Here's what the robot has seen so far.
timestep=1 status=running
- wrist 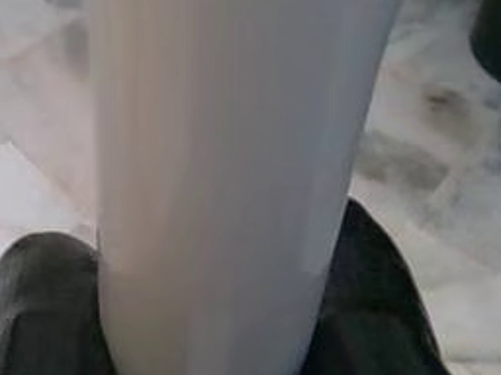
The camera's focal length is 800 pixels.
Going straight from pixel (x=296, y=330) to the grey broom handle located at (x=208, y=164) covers 2.1 centimetres.
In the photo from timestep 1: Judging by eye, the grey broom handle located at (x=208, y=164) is 5.8 centimetres from the camera.
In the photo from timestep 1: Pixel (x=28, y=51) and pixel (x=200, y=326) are 118.0 centimetres apart.
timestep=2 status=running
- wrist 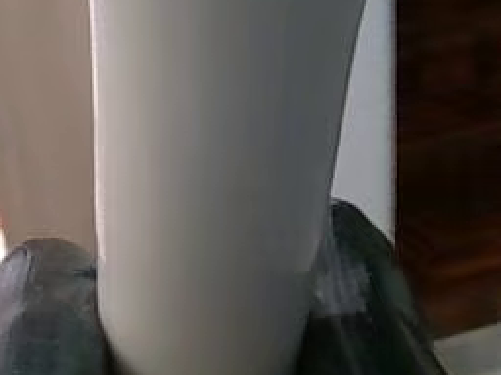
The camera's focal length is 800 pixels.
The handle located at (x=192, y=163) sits 6.5 centimetres from the camera.
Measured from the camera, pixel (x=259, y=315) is 7.1 centimetres away.
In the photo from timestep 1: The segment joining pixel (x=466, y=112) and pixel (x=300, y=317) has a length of 120.7 centimetres.
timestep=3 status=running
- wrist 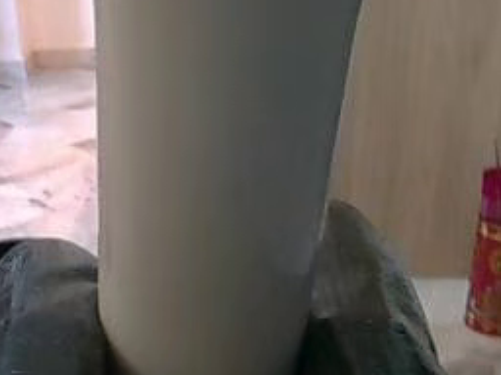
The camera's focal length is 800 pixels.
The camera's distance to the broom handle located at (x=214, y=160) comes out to 6.5 centimetres.
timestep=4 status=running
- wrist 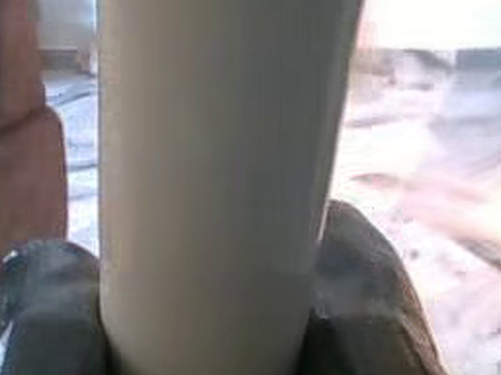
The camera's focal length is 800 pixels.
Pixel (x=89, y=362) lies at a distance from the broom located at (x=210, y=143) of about 2.2 centimetres.
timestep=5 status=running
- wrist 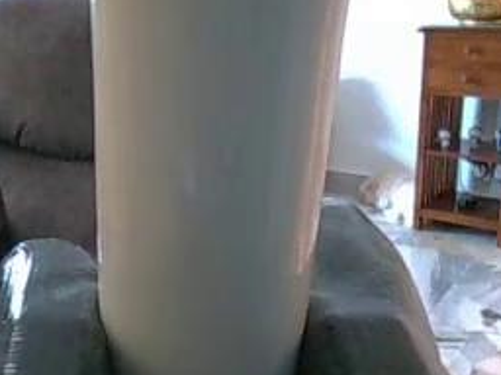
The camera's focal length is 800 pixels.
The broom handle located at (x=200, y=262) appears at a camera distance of 6.9 centimetres.
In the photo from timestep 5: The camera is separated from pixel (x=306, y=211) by 7.3 centimetres.
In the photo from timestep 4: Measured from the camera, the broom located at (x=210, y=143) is 6.3 centimetres away.
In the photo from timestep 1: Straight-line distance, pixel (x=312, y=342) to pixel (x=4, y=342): 2.9 centimetres.
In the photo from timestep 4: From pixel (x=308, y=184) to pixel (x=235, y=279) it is 1.0 centimetres.
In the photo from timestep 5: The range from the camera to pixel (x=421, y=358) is 7.4 centimetres.
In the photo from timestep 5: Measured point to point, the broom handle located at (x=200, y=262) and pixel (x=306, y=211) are 1.1 centimetres apart.
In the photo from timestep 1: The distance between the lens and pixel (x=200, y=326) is 6.6 centimetres.
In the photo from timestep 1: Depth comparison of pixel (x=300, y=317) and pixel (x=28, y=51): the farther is pixel (x=28, y=51).
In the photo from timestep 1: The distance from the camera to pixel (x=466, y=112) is 123.2 centimetres.
